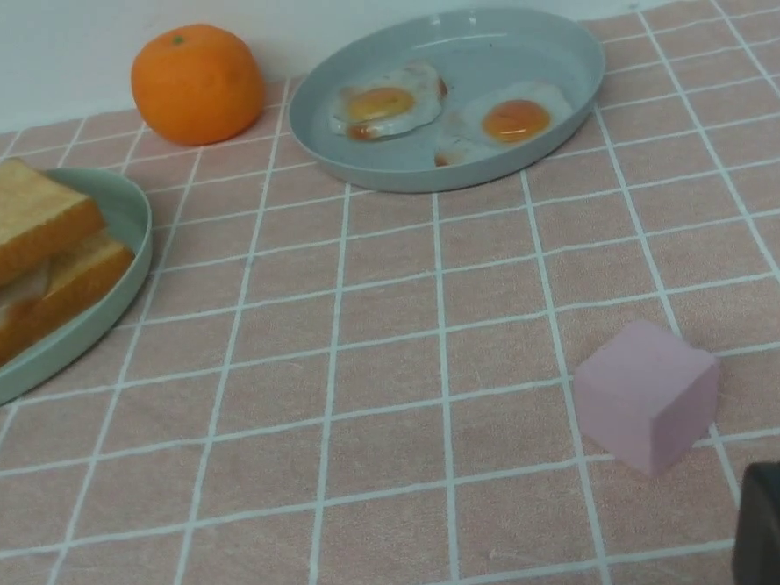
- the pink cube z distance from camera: 258 millimeters
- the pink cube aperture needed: 48 millimeters
